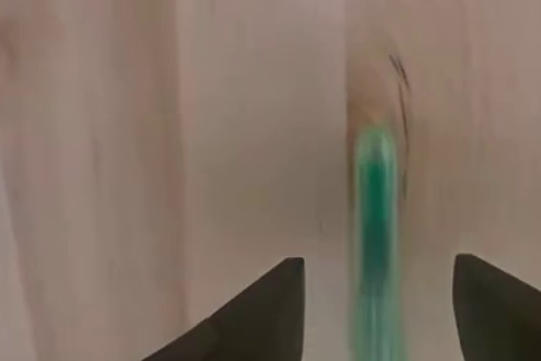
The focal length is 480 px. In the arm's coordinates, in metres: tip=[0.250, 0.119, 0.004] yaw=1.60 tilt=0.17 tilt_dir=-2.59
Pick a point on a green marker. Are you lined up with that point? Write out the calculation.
Green marker: pixel (376, 213)
Going straight down, the gripper lands at: (383, 252)
Gap right in the image ~ -0.003 m
Gap up in the image ~ 0.010 m
Image right, in the arm's axes = (cos(yaw), sin(yaw)) = (cos(1.60), sin(1.60)) = (-0.029, 1.000)
Image up, in the arm's axes = (-sin(yaw), cos(yaw)) = (-1.000, -0.029)
Move = gap right * image right + gap up * image up = -0.003 * (-0.029, 1.000) + 0.010 * (-1.000, -0.029) = (-0.010, -0.003) m
Target = tip + move = (0.250, 0.119) + (-0.010, -0.003) = (0.240, 0.116) m
Length of the move = sqrt((-0.010)**2 + (-0.003)**2) = 0.010 m
Lined up (within 0.02 m)? 0.010 < 0.02, so yes
